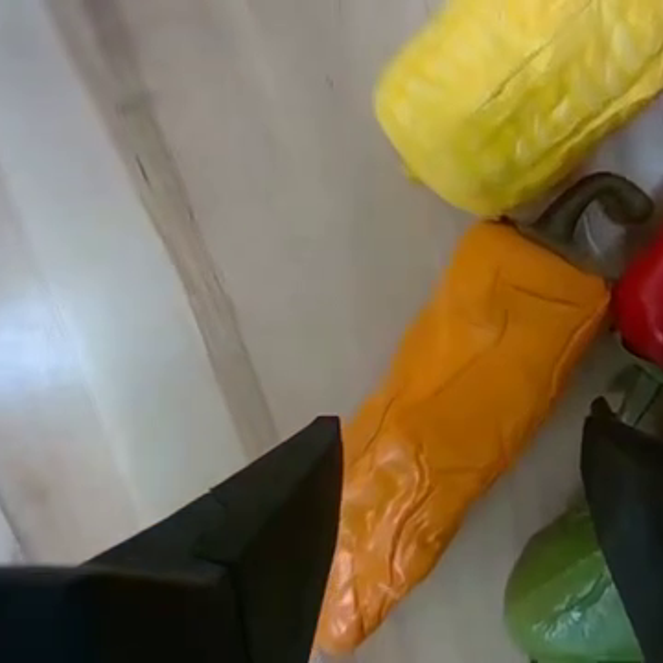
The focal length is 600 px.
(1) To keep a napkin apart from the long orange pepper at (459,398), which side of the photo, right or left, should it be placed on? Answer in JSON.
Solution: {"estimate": "left"}
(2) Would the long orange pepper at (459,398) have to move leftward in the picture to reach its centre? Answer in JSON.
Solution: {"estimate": "yes"}
